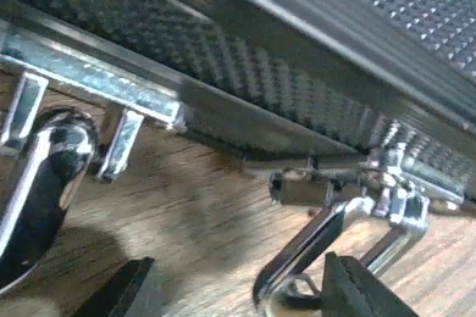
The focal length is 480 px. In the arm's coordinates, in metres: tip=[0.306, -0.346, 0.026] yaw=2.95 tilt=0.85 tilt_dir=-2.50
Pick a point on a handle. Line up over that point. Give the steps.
Handle: at (27, 206)
Spot straight below the gripper: (201, 276)
Offset right in the image ≈ -0.043 m
Offset up in the image ≈ 0.017 m
Image right, in the arm's axes = (cos(yaw), sin(yaw)) = (cos(2.95), sin(2.95)) = (-0.982, 0.190)
Image up, in the arm's axes = (-sin(yaw), cos(yaw)) = (-0.190, -0.982)
Move = offset right × image right + offset up × image up = -0.043 × (-0.982, 0.190) + 0.017 × (-0.190, -0.982) = (0.039, -0.025) m
New position = tip + move = (0.306, -0.346) + (0.039, -0.025) = (0.345, -0.371) m
Distance to move = √(0.039² + (-0.025)²) = 0.046 m
Lined up to begin with (within 0.02 m)? 0.046 ≥ 0.02, so no
